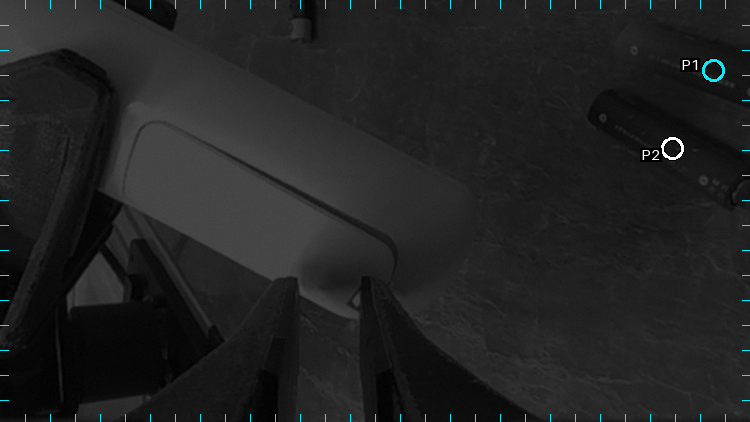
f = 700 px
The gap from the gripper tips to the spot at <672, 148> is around 3 in.
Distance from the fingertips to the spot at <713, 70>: 4 in.
